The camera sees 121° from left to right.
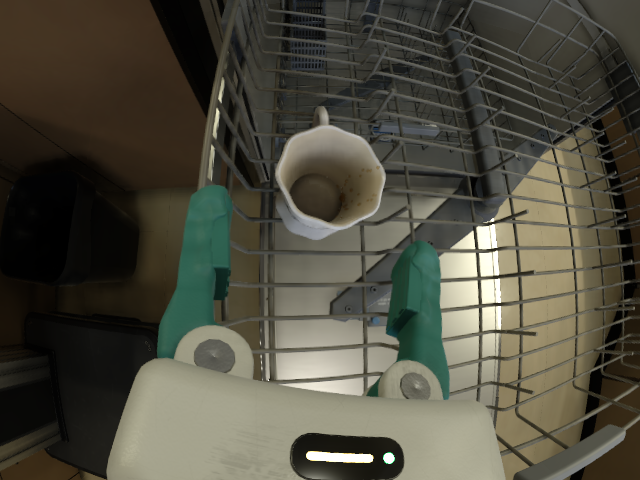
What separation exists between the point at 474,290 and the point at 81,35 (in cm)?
86.3

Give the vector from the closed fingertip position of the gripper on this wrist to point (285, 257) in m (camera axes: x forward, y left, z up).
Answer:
(0.513, 0.072, -0.039)

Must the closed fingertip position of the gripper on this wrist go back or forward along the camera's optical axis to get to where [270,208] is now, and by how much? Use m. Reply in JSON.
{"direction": "forward", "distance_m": 0.113}

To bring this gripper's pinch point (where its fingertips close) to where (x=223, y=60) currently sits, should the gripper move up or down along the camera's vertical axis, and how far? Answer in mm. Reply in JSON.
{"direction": "up", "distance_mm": 107}

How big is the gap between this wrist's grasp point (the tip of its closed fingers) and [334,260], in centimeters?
52.0

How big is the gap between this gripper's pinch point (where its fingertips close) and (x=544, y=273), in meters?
0.25

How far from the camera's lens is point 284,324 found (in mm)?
610

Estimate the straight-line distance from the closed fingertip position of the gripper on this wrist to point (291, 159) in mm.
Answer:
89

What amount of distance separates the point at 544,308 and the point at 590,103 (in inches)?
29.39

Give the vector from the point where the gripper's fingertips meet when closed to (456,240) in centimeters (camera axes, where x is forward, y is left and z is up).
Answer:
(17.1, -14.3, -0.3)

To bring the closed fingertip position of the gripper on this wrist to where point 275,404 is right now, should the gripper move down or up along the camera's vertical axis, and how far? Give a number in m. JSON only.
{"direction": "down", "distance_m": 0.028}

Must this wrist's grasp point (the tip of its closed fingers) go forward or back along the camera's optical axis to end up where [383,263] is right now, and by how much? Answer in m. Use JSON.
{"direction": "forward", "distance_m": 0.162}

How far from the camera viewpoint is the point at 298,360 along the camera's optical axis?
0.60 m

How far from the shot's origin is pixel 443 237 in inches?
11.55

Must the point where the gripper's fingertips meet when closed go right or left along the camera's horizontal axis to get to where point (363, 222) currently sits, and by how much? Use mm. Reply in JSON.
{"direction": "right", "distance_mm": 37}

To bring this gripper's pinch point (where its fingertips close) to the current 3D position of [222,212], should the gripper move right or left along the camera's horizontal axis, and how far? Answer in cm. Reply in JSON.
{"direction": "left", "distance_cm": 3.3}

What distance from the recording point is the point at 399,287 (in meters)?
0.11

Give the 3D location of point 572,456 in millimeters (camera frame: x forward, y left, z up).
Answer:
(124, -184, -157)

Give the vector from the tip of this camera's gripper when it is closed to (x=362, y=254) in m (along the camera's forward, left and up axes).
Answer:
(0.120, -0.035, -0.014)

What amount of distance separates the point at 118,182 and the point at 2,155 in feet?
1.18
